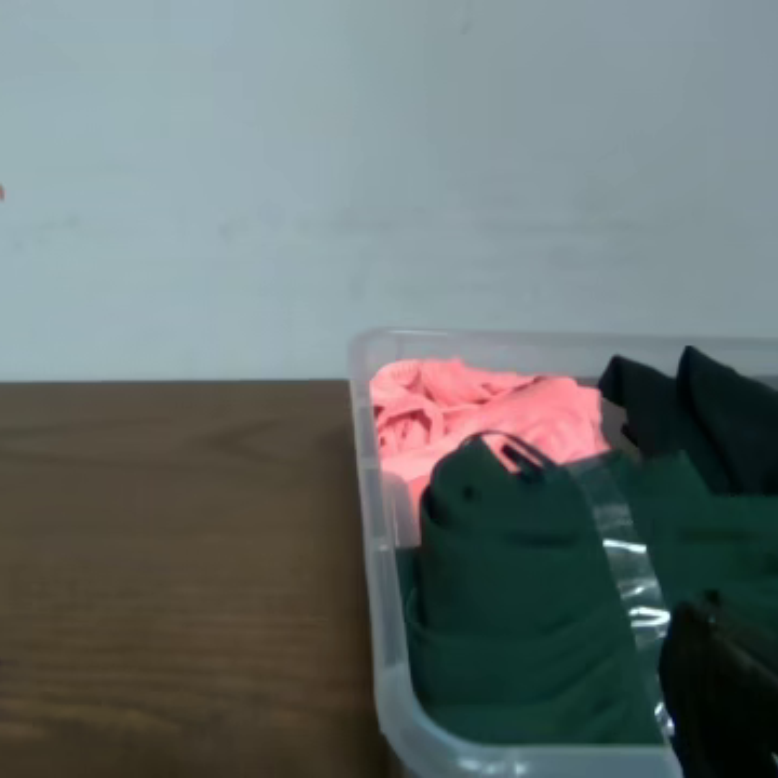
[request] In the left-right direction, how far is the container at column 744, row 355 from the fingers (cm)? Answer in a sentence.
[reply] Seen from the wrist camera, the container at column 744, row 355 is offset from the fingertips by 25.5 centimeters to the right.
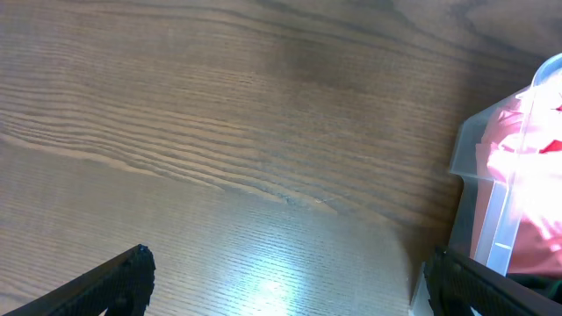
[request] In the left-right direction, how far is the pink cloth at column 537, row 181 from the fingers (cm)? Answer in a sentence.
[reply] Seen from the wrist camera, the pink cloth at column 537, row 181 is offset from the fingertips by 19.6 centimeters to the right.
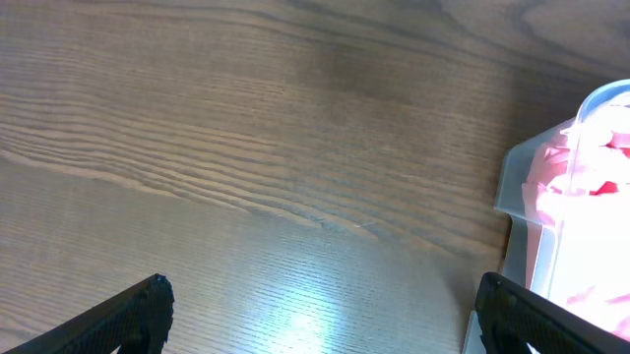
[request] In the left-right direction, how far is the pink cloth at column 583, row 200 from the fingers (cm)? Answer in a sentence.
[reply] Seen from the wrist camera, the pink cloth at column 583, row 200 is offset from the fingertips by 17.8 centimeters to the right.
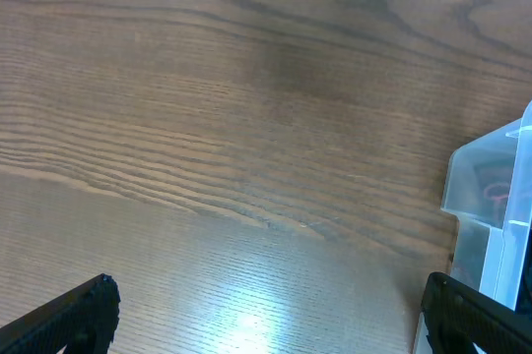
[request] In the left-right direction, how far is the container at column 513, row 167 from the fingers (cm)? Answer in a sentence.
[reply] Seen from the wrist camera, the container at column 513, row 167 is offset from the fingertips by 15.4 centimeters to the right.
